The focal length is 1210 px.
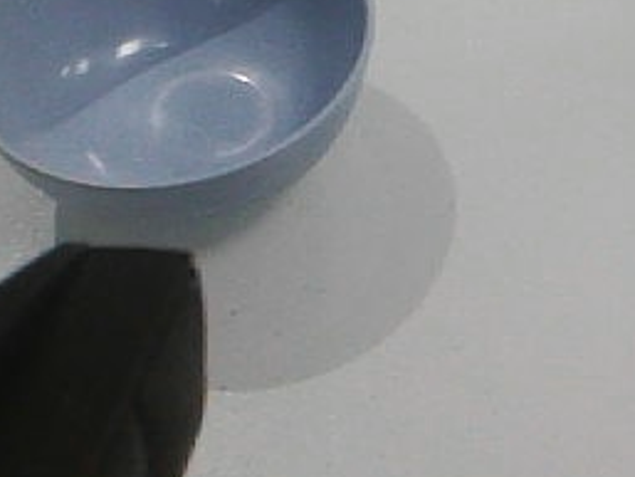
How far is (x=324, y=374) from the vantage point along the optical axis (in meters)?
0.389

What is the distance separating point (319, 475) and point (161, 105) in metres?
0.153

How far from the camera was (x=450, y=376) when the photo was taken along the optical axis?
1.257 ft

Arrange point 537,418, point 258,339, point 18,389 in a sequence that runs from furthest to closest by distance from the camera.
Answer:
point 258,339 → point 537,418 → point 18,389

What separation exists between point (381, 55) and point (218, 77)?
2.41 inches

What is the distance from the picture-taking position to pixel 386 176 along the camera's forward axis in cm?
42.8

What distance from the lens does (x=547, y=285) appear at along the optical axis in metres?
0.396

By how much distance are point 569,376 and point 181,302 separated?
28.6 cm

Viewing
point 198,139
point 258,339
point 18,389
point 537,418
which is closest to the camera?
point 18,389

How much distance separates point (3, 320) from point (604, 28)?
39.1 centimetres

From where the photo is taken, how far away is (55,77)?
1.447 ft

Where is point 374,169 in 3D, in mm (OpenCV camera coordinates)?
(20, -24, 431)

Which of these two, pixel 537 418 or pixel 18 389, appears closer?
pixel 18 389

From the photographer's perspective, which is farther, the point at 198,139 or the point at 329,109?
the point at 198,139

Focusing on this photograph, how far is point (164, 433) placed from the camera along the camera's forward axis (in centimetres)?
10.8

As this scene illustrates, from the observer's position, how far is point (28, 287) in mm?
106

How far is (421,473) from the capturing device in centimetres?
36.7

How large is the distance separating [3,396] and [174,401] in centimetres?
1.7

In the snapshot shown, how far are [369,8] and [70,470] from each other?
12.85 inches

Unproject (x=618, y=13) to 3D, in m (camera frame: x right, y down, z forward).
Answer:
(0.118, -0.088, 0.463)

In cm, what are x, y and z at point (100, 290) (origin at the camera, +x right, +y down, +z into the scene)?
(-1.8, 0.4, 10.9)

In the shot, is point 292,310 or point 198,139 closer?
point 292,310

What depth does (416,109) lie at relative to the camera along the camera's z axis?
44.4 cm
